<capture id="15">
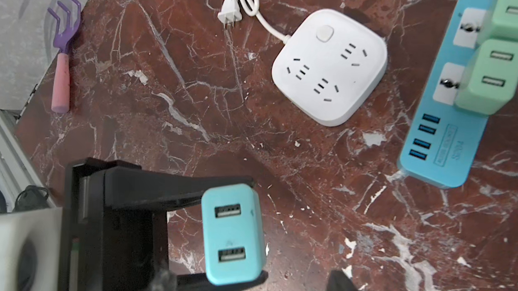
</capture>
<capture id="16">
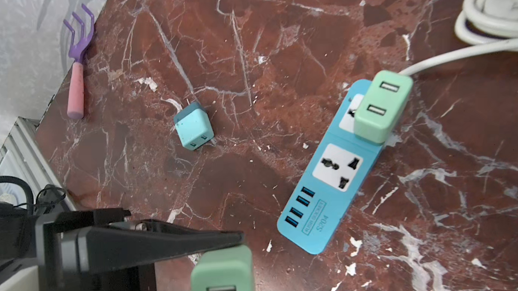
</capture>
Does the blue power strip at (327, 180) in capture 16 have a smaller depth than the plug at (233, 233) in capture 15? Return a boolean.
False
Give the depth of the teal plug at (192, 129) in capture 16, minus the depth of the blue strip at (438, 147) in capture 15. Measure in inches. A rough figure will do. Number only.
3
